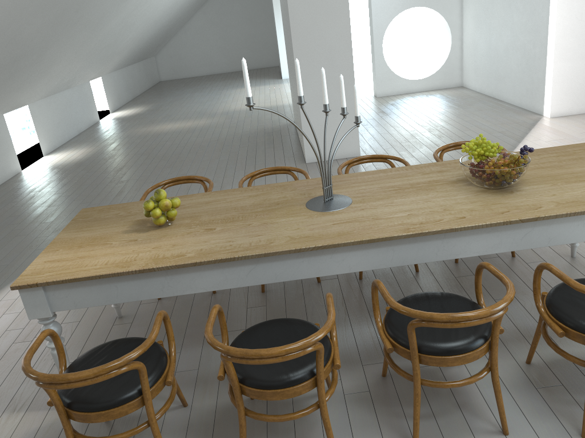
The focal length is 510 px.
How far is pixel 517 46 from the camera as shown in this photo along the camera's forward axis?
7.79 m

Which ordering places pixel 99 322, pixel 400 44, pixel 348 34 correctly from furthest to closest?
pixel 400 44 → pixel 348 34 → pixel 99 322

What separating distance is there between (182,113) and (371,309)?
8.95 metres

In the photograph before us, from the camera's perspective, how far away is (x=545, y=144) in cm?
601

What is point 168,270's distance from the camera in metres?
2.42

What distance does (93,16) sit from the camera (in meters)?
7.44

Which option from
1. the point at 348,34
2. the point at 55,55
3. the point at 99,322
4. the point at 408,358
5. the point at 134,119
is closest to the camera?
the point at 408,358

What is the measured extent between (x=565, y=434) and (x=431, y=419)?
1.84ft

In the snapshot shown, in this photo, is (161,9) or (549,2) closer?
(549,2)

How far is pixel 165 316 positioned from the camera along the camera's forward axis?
2240 millimetres

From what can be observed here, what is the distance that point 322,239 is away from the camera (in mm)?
2428

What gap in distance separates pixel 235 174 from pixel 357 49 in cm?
865

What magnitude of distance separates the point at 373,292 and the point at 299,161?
14.5ft

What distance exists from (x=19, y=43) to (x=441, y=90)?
293 inches

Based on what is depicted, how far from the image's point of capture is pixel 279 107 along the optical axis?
34.5 ft

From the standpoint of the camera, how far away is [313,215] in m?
2.73

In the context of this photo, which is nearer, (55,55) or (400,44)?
(55,55)

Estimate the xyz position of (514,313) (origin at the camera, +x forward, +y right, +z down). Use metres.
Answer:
(3.02, 1.32, 0.65)

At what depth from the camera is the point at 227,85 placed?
15088 millimetres

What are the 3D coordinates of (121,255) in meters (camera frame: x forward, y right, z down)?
(2.54, -0.86, 0.26)

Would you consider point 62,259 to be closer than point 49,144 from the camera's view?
Yes

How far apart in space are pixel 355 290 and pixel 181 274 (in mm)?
1450

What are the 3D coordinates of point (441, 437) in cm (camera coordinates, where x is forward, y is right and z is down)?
(224, 66, 104)
